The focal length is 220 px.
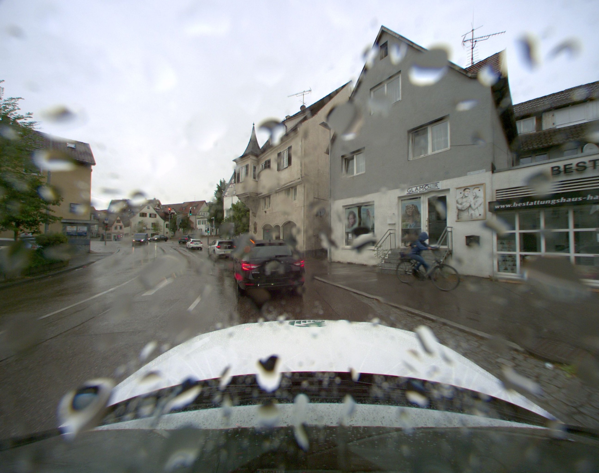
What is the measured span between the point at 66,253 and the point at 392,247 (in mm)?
17132

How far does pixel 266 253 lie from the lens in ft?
17.5

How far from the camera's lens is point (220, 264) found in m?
17.4

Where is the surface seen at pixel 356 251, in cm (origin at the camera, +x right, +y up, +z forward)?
(285, -86, 1206)

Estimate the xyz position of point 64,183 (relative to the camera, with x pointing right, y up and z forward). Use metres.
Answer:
(-21.78, 4.59, 20.39)

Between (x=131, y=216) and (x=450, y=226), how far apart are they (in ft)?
270

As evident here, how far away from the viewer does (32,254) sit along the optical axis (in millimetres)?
9823

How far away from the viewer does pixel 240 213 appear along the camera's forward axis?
40455mm

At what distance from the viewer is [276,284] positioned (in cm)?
522

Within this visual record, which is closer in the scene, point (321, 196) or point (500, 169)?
point (500, 169)

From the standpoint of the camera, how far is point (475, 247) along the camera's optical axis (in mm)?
8076

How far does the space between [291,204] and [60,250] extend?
44.3 ft

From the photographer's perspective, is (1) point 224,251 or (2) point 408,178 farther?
(1) point 224,251

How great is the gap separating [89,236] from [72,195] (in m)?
3.86

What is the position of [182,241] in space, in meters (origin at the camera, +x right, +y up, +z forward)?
(-22.78, -1.19, 42.07)

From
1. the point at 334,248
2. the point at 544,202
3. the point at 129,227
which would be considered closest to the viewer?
the point at 544,202

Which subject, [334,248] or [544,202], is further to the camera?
[334,248]

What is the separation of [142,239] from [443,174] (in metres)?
41.6

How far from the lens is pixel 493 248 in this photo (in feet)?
24.3

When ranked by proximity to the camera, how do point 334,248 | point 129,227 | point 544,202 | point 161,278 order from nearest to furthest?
point 544,202, point 161,278, point 334,248, point 129,227

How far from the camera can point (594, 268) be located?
20.1ft

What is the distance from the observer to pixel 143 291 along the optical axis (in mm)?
6749

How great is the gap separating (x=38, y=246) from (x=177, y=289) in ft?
36.7
